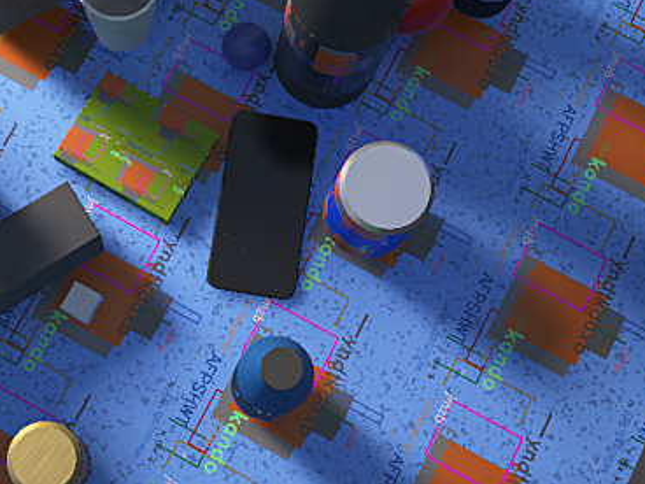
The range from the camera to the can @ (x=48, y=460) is 36.1 inches.
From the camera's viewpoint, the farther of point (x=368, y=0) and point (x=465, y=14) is point (x=465, y=14).
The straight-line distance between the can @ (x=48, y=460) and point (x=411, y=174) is 13.6 inches.
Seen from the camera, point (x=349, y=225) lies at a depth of 40.3 inches.
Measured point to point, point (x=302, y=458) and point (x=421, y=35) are 14.9 inches apart.
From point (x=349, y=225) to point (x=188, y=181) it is 5.9 inches.
